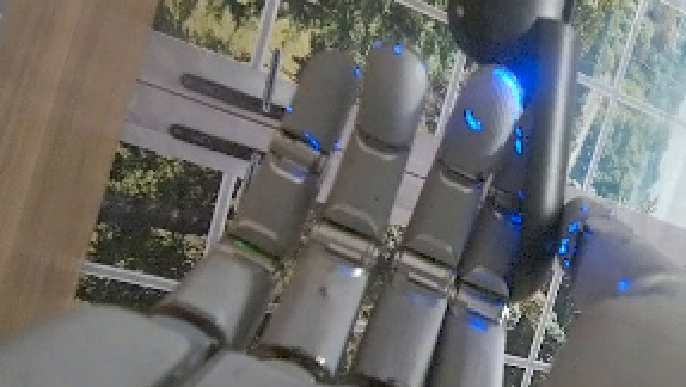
Seen from the camera, the point at [240, 166] lies at a depth of 22.2 inches.
The depth of the point at [534, 142] is 4.7 inches.
Seen from the camera, the point at [235, 197] lies further off than the point at [369, 373] by about 18.1 inches.
The estimated depth of the point at [668, 149] from the camera is 23.7 inches.
Measured from the camera, the point at [491, 144] is 4.8 inches away.
The distance of the point at [491, 144] from the point at [369, 373] is about 2.2 inches.
The distance from the camera to the point at [596, 27] is 23.1 inches.
In the real scene, the point at [240, 166] and the point at [235, 197] are separated by 1.1 inches, point to point.
